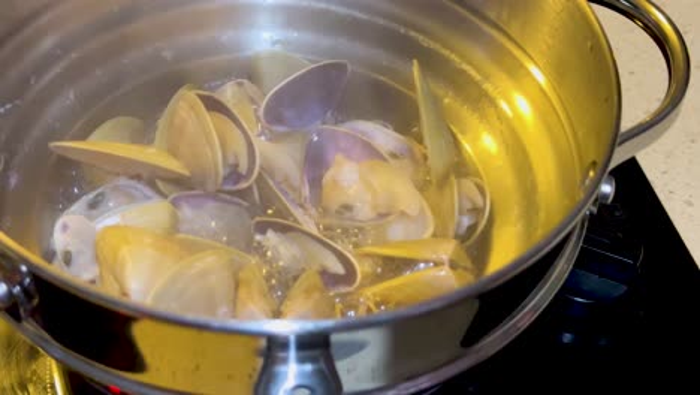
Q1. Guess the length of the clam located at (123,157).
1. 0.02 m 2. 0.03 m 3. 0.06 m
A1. 3.

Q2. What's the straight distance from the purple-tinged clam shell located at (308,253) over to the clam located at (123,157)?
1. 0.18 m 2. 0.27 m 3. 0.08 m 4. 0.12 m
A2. 3.

